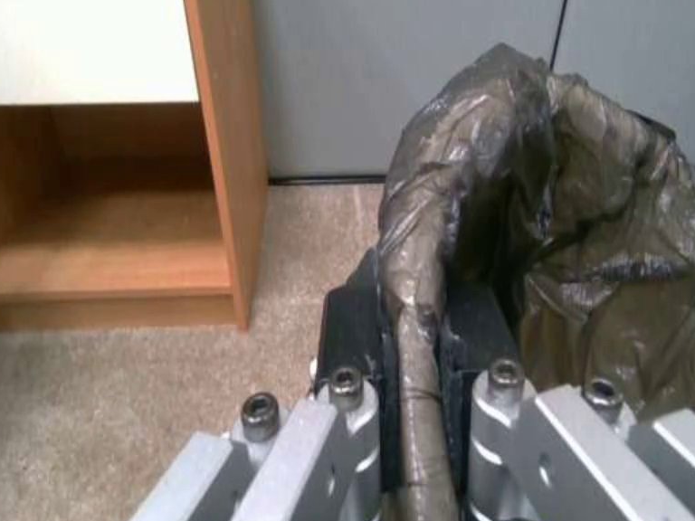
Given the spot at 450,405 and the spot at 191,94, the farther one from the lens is the spot at 191,94.
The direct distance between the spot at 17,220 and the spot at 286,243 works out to forty-two centimetres.
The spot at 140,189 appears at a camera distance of eighty centimetres.
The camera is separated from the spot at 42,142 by seventy-nine centimetres.
